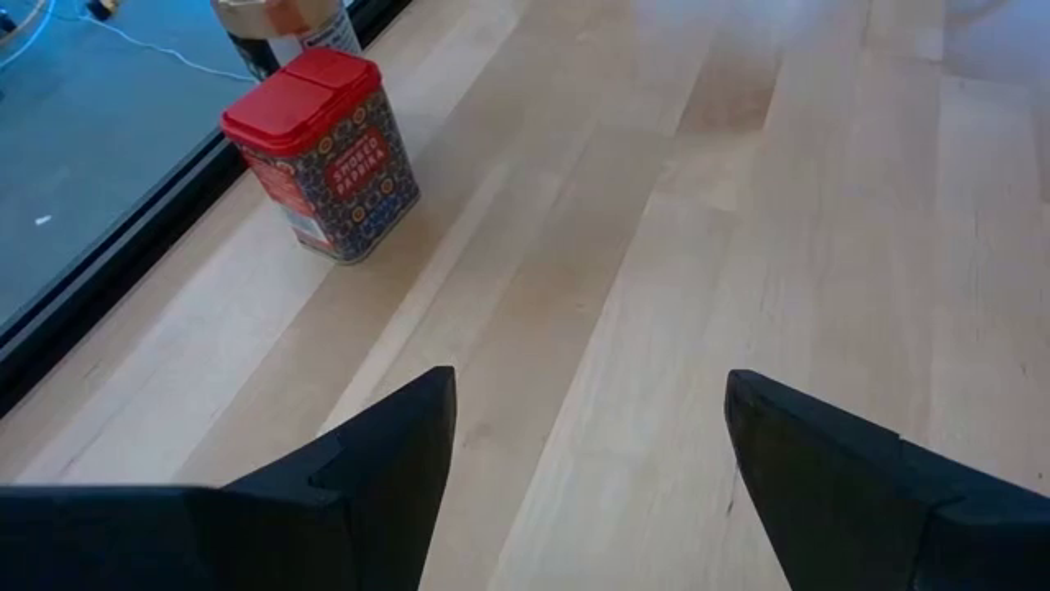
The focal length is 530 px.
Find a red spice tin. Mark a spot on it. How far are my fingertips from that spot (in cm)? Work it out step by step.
Where the fingertips would meet: at (579, 394), depth: about 11.0 cm
Red spice tin: at (312, 125), depth: about 22.3 cm
Forward = object depth - fingertip depth = 22.3 - 11.0 = 11.3 cm
Right of the fingertips: about -10.2 cm
Down from the fingertips: about -9.3 cm
Straight-line distance = sqrt(forward^2 + right^2 + down^2) = sqrt(11.3^2 + (-10.2)^2 + (-9.3)^2) = 17.8 cm
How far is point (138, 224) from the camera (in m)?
0.286
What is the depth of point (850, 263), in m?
0.258
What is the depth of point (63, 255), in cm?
152.3
